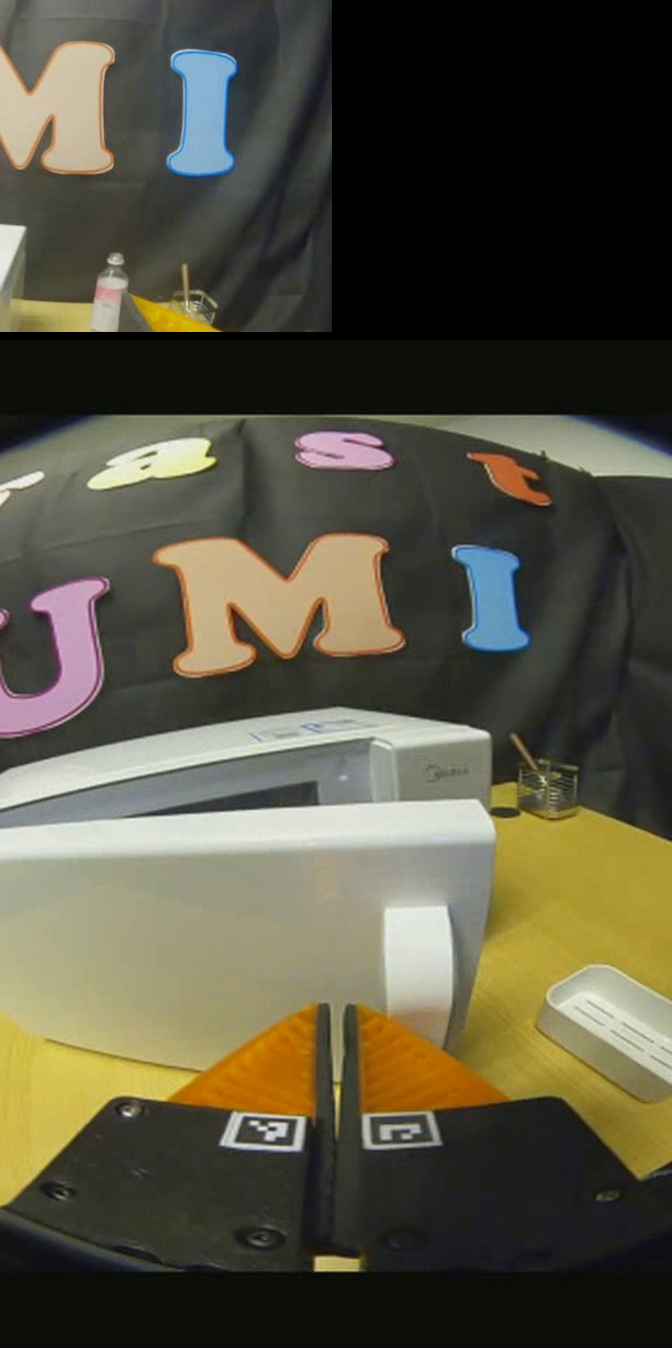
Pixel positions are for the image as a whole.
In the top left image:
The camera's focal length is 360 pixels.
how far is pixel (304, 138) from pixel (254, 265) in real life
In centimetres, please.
The distance from pixel (254, 265) to pixel (304, 138) is 36.7 centimetres.
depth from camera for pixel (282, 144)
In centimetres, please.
Pixel (282, 144) lies at roughly 80.5 centimetres from the camera.
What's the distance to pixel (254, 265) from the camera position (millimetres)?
The camera sees pixel (254, 265) at a depth of 845 millimetres.
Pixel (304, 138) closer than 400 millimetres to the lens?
no
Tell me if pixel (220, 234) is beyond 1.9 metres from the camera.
no
